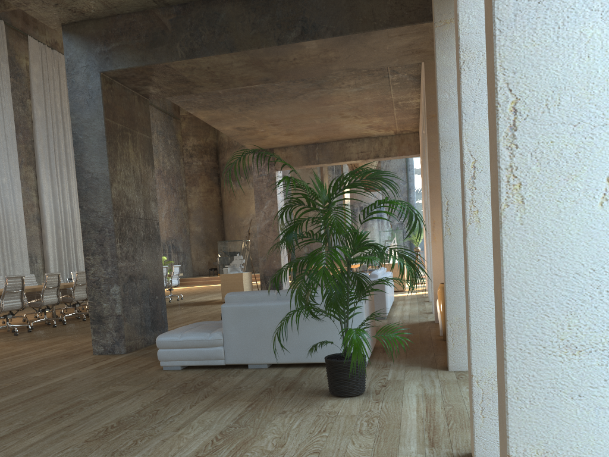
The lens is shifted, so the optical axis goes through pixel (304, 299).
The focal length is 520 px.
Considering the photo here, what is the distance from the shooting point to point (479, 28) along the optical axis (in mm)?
2268

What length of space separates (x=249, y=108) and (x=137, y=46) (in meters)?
4.06

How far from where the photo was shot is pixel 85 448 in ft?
9.85

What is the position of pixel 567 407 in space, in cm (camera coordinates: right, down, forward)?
(72, 30, 142)

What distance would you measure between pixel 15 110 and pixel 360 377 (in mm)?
17020

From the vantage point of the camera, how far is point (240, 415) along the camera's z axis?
11.3 feet

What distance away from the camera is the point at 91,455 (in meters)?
2.88

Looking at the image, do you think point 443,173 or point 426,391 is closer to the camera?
point 426,391

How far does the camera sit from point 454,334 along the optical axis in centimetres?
429

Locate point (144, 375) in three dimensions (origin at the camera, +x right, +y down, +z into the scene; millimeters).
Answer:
(-1509, 718, 4940)

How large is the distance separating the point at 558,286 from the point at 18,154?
18.4 metres

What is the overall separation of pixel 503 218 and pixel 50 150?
756 inches

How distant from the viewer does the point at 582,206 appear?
1.37 meters

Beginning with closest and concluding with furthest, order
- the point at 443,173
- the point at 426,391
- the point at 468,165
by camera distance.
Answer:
the point at 468,165
the point at 426,391
the point at 443,173

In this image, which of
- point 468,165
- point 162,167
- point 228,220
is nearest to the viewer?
point 468,165

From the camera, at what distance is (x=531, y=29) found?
1.35 meters

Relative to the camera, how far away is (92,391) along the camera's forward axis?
4.42m

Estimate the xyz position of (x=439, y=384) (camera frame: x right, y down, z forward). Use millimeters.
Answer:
(1008, 639, 3912)

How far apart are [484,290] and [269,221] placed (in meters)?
11.6

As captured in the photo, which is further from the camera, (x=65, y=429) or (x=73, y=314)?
(x=73, y=314)

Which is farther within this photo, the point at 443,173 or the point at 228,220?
the point at 228,220

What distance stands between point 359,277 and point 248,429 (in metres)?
1.45

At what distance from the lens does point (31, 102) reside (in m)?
16.9
